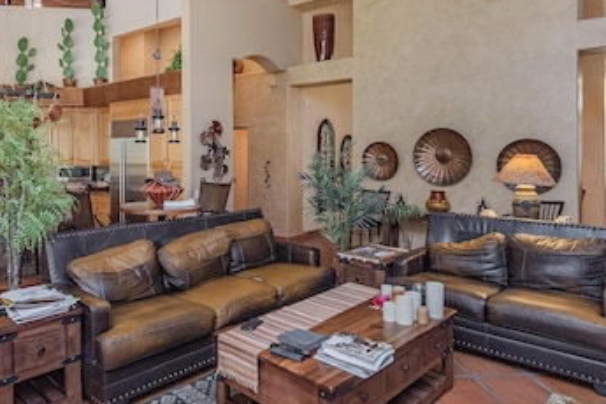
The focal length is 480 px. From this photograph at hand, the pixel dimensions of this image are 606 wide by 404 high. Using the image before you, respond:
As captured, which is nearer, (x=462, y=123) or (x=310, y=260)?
(x=310, y=260)

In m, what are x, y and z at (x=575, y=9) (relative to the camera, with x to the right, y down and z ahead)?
(2.77, -1.99, 5.04)

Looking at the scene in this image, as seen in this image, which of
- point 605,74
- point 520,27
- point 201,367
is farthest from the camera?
point 605,74

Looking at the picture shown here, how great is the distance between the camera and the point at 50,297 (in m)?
2.71

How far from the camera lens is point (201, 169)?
20.2 ft

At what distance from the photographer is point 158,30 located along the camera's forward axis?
7.61 m

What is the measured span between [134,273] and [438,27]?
4608 mm

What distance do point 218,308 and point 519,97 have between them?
4.11m

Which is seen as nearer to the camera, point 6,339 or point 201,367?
point 6,339

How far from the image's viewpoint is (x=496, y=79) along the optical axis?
5556 mm

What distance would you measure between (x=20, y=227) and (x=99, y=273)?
1.94ft

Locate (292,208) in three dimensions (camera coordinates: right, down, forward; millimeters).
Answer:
(-206, 79, 7976)

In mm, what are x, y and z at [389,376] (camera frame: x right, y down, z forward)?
(414, 860, 2553)

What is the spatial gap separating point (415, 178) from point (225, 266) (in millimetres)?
3187

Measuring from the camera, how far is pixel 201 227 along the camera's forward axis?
4061 millimetres

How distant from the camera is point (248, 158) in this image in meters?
8.42

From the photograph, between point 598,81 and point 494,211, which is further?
point 598,81

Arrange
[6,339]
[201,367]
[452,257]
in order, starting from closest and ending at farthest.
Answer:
[6,339]
[201,367]
[452,257]

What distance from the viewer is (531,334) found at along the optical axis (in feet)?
11.2

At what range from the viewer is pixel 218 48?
619 cm

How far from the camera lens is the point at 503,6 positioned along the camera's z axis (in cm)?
539

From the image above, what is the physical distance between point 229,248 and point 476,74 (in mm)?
3632

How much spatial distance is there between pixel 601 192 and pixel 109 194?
7.40 metres
